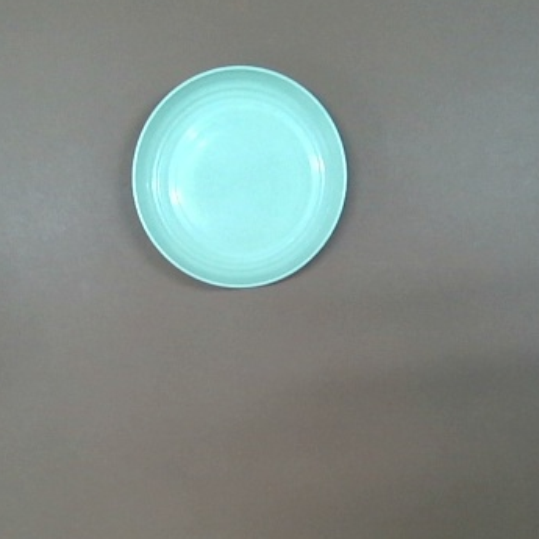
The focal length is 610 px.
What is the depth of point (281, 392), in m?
0.621
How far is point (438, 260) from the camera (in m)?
0.598
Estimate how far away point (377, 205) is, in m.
0.588
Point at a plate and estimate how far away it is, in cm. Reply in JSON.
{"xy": [241, 163], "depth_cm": 57.5}
